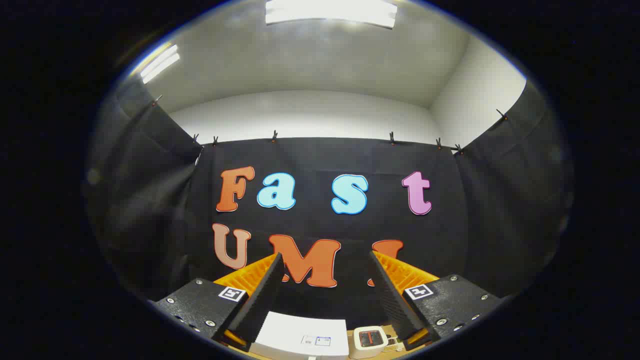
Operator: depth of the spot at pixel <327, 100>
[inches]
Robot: 81.5 in
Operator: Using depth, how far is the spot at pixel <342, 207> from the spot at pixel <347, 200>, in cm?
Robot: 5.1 cm
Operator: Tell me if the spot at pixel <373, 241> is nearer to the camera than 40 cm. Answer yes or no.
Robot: No
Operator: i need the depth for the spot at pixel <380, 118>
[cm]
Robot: 198.5 cm
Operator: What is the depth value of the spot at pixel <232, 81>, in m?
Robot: 1.733 m
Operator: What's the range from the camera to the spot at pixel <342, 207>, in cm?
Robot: 78.1 cm
